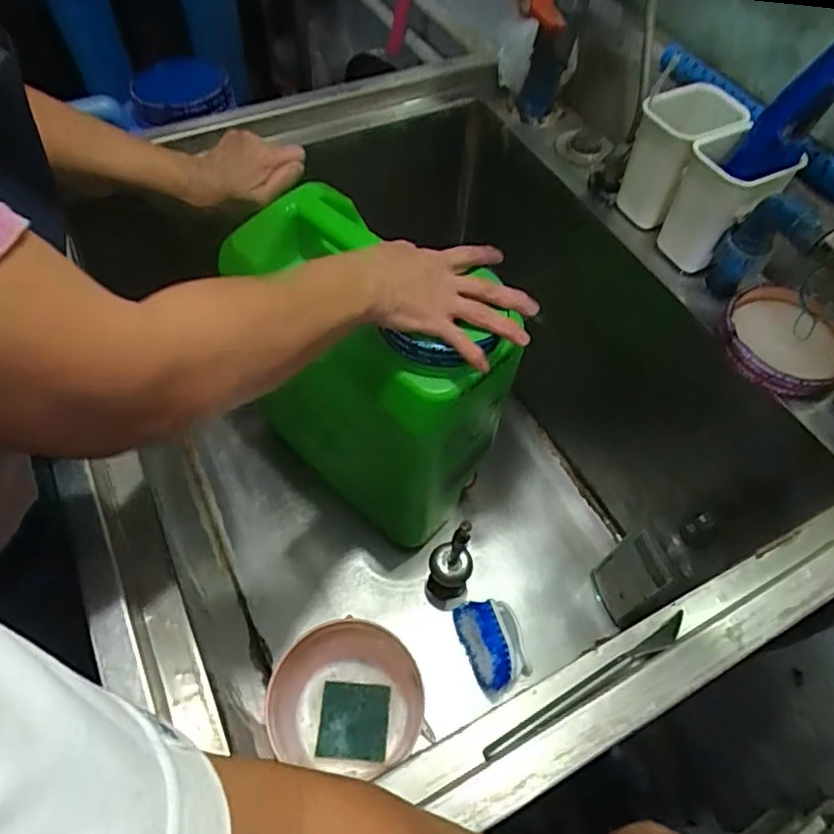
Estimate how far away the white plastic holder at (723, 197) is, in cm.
59.4
